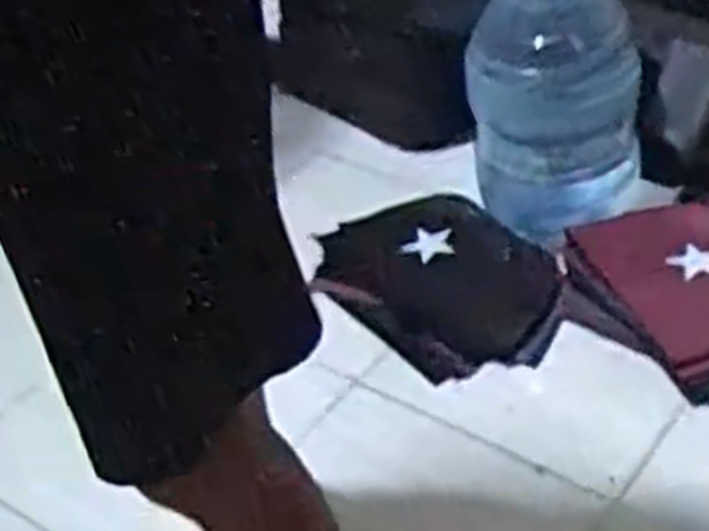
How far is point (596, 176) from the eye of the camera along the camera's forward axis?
1.540 meters

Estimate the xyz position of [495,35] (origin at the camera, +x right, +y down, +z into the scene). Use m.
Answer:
(0.185, -0.301, 1.512)

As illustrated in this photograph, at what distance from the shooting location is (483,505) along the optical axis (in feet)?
4.584

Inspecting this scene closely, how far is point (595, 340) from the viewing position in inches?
59.36

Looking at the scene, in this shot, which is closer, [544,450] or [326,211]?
[544,450]

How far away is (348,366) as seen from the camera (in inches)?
59.86

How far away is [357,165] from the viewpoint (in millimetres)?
1799

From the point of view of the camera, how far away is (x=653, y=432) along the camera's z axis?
139.2 centimetres

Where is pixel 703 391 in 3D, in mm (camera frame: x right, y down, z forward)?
(432, 157, 1411)

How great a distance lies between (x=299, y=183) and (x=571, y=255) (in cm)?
45.4

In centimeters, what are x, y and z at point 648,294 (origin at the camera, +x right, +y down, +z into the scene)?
(38.8, 3.8, 151.2)

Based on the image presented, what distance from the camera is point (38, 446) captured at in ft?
4.965

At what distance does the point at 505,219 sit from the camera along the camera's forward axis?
161.7 centimetres

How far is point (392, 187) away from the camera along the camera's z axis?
1.762m

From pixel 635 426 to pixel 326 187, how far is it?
24.93 inches

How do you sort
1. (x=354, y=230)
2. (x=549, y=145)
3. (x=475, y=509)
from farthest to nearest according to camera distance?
(x=354, y=230), (x=549, y=145), (x=475, y=509)

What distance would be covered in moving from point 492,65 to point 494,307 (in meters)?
0.326

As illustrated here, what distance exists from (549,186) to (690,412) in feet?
1.209

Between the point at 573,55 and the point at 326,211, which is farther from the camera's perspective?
the point at 326,211

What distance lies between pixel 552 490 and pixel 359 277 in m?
0.432

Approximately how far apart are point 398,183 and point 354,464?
49.7 cm

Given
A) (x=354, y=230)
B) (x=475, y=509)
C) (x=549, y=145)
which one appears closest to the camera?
(x=475, y=509)

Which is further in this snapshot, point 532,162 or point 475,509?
point 532,162
